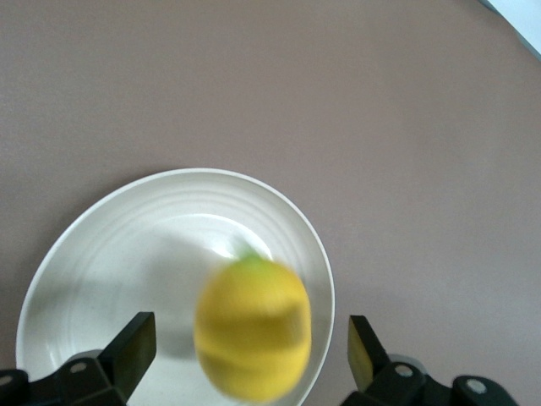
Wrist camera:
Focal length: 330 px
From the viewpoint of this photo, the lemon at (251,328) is 17.0 cm away.
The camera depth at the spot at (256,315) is 17.2 cm.
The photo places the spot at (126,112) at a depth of 21.5 cm.
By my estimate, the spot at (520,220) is 40.5 cm from the camera.
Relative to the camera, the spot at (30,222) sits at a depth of 18.9 cm.
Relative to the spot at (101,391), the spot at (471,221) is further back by 27.7 cm.
